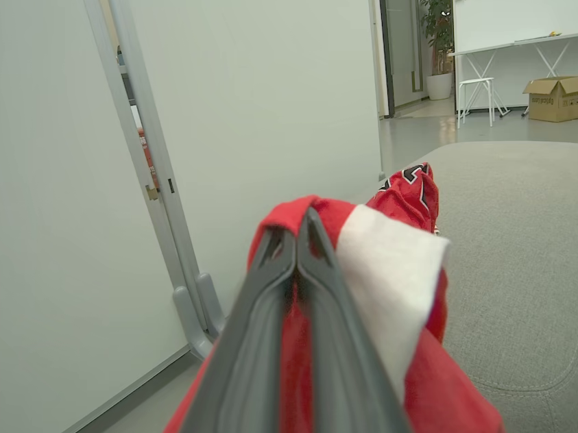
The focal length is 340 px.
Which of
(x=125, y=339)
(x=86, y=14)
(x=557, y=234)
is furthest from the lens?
(x=125, y=339)

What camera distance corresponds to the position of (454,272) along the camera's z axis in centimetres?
49.1

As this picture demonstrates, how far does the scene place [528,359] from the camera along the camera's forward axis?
36.5cm

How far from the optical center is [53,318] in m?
0.636

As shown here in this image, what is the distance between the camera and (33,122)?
22.46 inches

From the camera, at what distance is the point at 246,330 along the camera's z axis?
68 millimetres

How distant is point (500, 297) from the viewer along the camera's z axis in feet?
1.431

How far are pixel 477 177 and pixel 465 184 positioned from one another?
0.061 metres

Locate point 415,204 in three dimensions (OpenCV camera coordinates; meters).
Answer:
(0.169, -0.016, 0.450)

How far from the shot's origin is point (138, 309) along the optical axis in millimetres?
761

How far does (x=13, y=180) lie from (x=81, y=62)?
0.252 m

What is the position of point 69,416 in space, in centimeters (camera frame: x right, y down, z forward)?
(-45.0, 41.3, 68.0)

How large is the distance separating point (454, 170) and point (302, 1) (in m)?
0.685

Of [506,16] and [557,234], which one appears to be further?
[506,16]

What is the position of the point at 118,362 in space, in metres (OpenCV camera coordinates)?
(-0.377, 0.323, 0.743)

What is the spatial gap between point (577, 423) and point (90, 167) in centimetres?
81.7

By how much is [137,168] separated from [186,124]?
15.8 cm

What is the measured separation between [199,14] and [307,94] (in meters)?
0.417

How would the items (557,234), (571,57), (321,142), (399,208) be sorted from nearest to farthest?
(399,208) → (557,234) → (321,142) → (571,57)

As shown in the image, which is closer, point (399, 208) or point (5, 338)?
point (399, 208)

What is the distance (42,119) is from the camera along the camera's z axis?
1.903 ft

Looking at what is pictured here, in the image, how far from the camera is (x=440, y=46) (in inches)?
168.42

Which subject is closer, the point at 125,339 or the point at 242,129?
the point at 125,339
